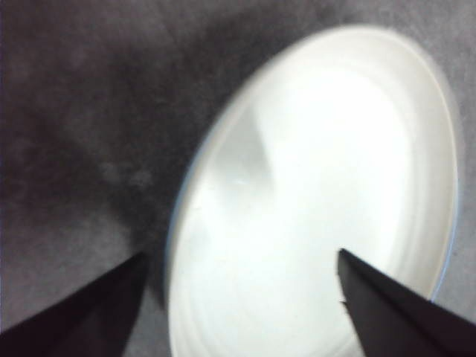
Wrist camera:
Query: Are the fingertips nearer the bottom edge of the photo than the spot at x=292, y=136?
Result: Yes.
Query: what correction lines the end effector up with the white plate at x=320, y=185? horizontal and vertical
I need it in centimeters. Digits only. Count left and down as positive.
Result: (-4.1, -0.3)
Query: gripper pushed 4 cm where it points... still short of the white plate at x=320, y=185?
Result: Yes.
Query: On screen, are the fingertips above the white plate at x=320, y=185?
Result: No.
